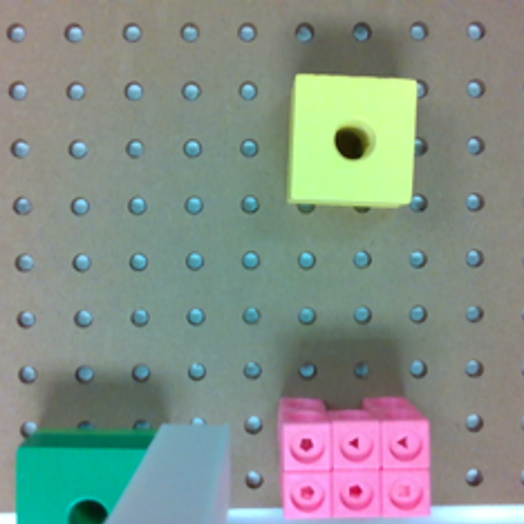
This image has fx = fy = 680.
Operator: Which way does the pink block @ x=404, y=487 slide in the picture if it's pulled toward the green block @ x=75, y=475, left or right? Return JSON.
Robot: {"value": "left"}
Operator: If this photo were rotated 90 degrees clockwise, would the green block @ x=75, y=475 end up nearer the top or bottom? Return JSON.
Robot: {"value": "top"}
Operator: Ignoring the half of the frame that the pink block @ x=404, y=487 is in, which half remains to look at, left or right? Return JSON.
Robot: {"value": "left"}
